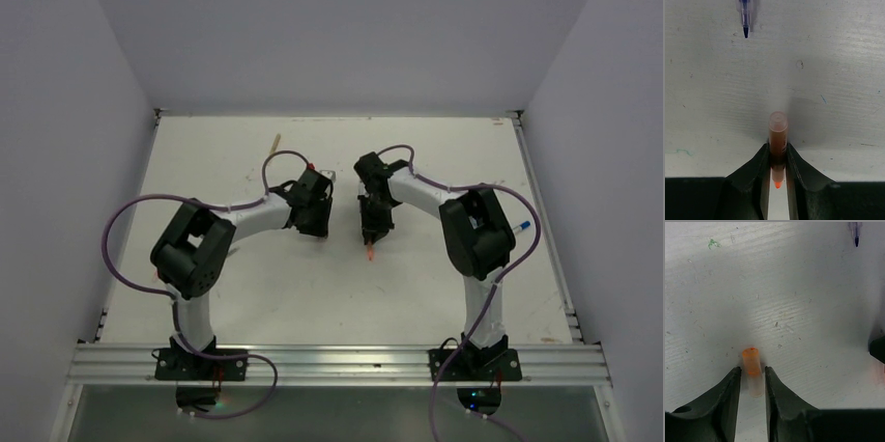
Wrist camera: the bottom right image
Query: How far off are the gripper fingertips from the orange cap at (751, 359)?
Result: Approx. 0.9 centimeters
